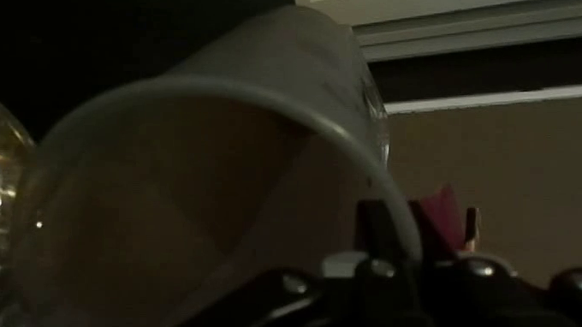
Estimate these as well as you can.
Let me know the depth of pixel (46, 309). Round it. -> 17 centimeters
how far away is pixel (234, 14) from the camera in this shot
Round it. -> 48 centimeters
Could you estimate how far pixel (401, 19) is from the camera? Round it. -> 200 centimeters
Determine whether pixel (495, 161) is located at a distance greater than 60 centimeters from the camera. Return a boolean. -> true
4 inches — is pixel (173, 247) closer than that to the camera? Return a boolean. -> false
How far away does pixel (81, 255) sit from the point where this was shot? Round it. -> 19 centimeters
